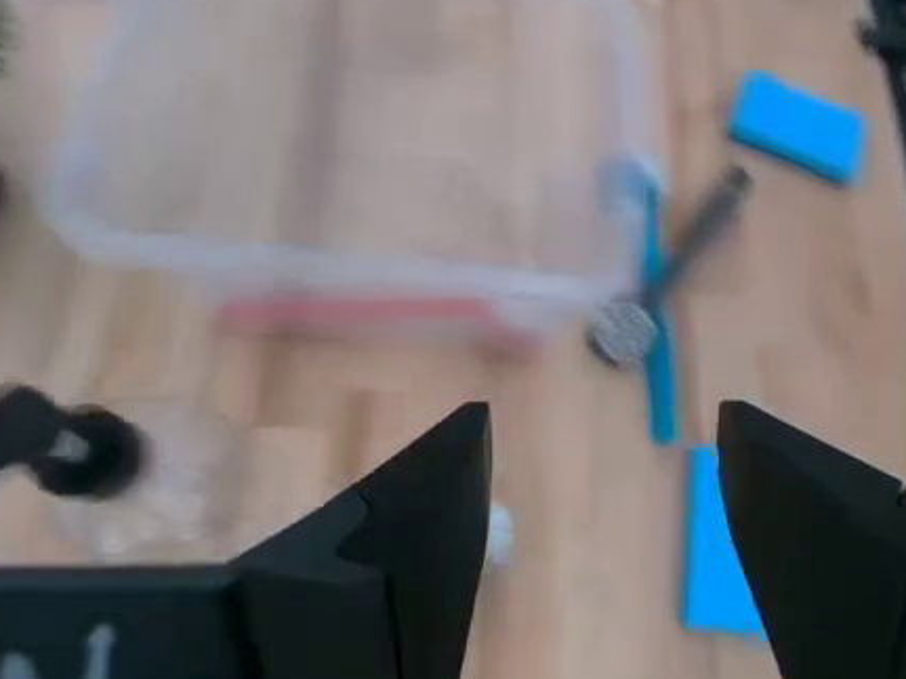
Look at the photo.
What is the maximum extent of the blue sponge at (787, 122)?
10.2 cm.
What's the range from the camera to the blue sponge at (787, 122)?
52.7 cm, roughly.
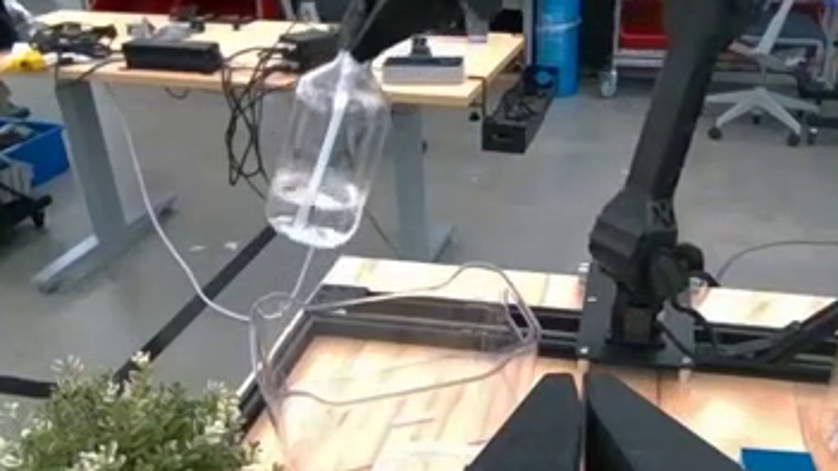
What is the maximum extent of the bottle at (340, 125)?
14.3 cm.
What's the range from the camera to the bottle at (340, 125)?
55.2 cm, roughly.
